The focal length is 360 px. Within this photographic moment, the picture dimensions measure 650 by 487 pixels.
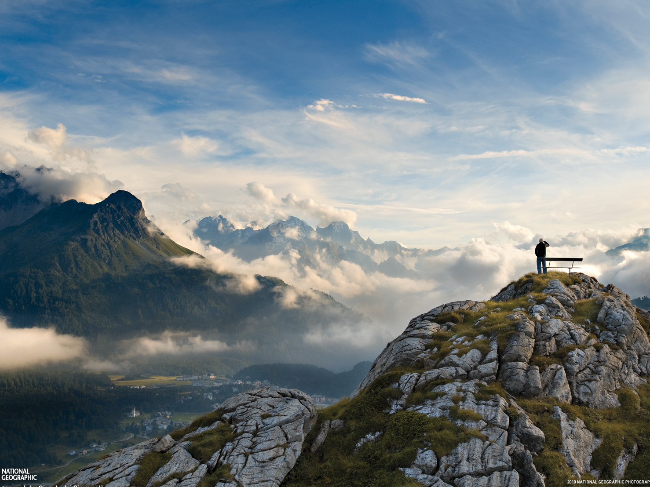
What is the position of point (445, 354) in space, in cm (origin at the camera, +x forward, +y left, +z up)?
(3453, -1157, -1058)

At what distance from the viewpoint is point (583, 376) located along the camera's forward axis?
31.8m

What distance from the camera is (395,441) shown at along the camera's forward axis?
2689 centimetres

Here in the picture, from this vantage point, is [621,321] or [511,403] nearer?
[511,403]

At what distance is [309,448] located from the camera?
3039 cm

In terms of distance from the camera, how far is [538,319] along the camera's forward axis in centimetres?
3655

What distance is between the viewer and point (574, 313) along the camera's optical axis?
39448 millimetres

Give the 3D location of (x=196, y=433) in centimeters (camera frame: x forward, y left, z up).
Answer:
(3171, 1099, -1634)

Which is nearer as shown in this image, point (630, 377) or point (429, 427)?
point (429, 427)

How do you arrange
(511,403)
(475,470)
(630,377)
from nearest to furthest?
(475,470) → (511,403) → (630,377)

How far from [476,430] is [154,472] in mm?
23915

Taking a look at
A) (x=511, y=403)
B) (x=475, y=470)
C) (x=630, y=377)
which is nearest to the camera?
(x=475, y=470)

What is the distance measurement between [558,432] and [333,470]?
16.9 metres

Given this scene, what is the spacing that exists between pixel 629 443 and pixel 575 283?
2255cm

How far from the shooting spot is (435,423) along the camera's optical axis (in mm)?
26683

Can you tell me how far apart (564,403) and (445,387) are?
9588 mm

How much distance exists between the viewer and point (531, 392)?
29.8 metres

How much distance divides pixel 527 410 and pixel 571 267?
29.6 m

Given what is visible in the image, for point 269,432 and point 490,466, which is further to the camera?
point 269,432

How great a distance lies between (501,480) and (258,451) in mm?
17271

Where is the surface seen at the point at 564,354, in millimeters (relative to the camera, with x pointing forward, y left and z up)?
(33096, -22063, -10297)

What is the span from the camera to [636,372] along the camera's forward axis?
3458 cm

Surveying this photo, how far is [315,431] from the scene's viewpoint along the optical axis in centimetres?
3213
